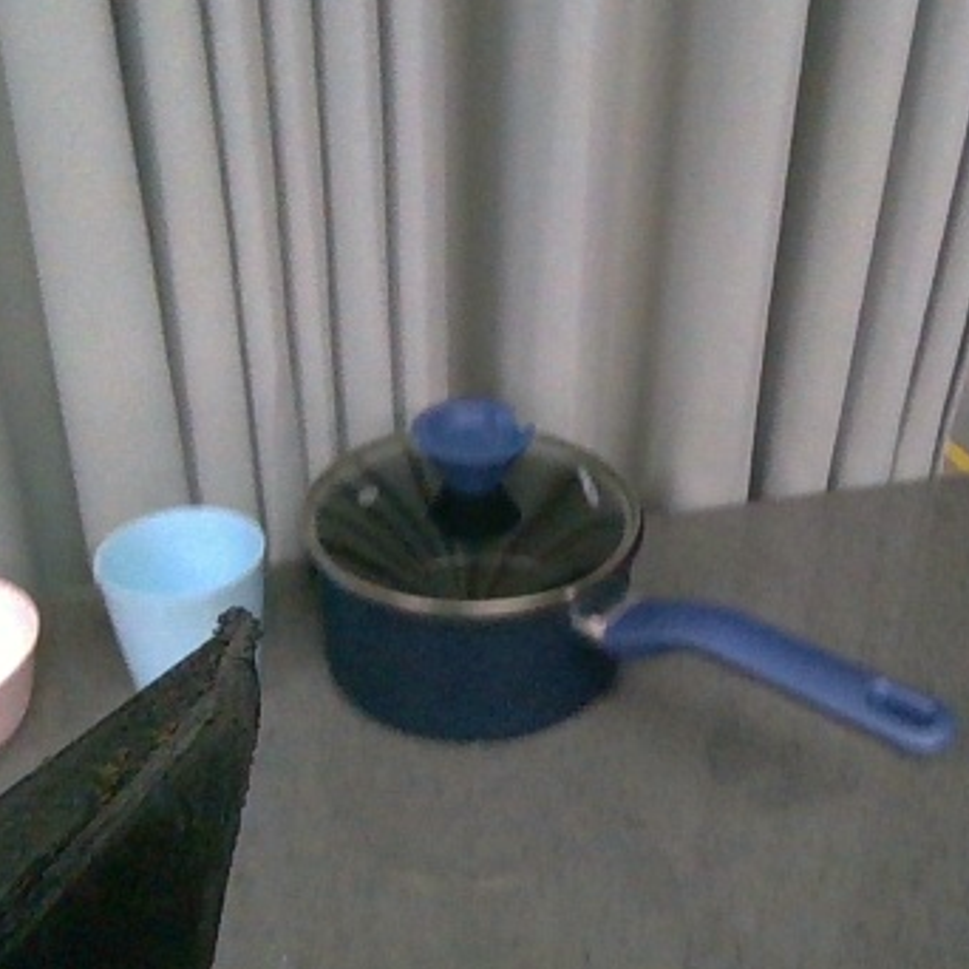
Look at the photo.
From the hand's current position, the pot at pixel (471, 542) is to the left.
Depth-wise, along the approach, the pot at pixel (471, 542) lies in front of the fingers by 0.361 metres.
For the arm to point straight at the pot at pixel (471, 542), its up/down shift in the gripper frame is 0.254 metres down.
